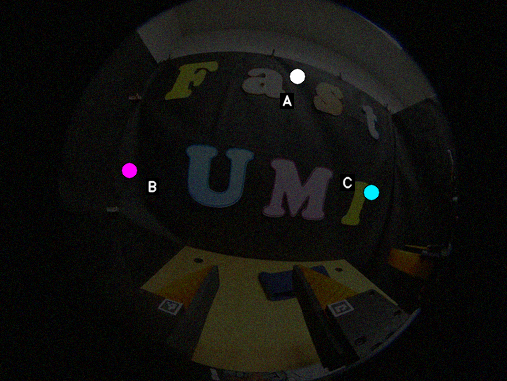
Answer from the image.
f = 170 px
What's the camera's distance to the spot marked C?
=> Approx. 33.1 in.
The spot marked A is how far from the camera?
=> Approx. 29.3 in.
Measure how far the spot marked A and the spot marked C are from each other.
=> Approx. 35.4 in.
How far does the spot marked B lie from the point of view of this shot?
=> Approx. 29.8 in.
